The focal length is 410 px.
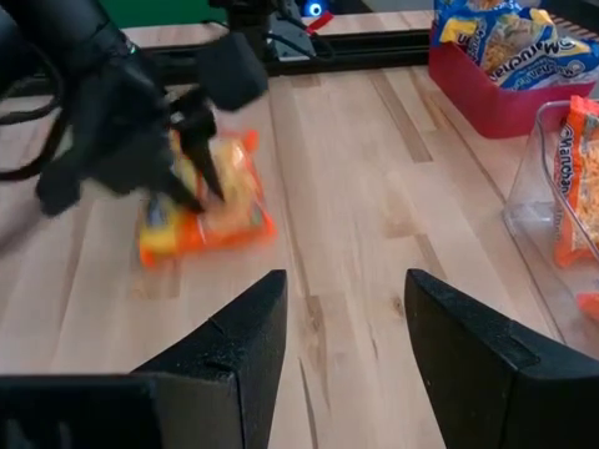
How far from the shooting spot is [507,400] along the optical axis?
0.195 ft

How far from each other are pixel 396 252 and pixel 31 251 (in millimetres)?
317

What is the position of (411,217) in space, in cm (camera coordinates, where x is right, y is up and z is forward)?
(10.5, 0.7, 38.0)

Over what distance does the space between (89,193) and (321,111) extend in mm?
272

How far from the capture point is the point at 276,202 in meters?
0.40

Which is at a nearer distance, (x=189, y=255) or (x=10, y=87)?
(x=10, y=87)

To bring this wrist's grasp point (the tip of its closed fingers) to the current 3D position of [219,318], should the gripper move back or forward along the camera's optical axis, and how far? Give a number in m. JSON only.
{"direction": "back", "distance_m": 0.031}

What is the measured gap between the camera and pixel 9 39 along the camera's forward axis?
0.21 metres

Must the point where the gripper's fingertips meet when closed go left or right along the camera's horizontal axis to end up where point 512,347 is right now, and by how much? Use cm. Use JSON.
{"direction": "right", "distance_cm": 1.9}

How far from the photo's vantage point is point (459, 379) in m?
0.07

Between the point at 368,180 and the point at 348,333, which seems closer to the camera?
the point at 348,333

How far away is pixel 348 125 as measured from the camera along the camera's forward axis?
1.566 feet

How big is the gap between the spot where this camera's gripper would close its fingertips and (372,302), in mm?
222

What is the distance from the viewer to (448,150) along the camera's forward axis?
1.459ft

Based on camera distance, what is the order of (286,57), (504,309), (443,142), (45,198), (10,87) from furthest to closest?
(286,57) → (443,142) → (504,309) → (45,198) → (10,87)

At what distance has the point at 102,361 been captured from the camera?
0.965 feet

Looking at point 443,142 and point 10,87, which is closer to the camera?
point 10,87

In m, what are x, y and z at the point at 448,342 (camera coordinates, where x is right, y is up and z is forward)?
(0.029, -0.023, 0.078)

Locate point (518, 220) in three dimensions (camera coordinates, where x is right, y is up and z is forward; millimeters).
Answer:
(207, 4, 375)

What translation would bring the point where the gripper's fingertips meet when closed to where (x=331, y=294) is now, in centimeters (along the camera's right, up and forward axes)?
(1.1, -3.8, 21.8)

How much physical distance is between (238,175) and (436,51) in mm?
336

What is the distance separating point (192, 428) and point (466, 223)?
1.213ft

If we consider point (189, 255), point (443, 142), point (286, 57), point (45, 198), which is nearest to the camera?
point (45, 198)

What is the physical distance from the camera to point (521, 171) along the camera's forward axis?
1.142ft

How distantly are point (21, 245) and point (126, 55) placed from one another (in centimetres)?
21.3

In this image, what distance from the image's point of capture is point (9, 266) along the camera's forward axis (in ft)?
1.15

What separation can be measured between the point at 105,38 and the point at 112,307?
0.638 ft
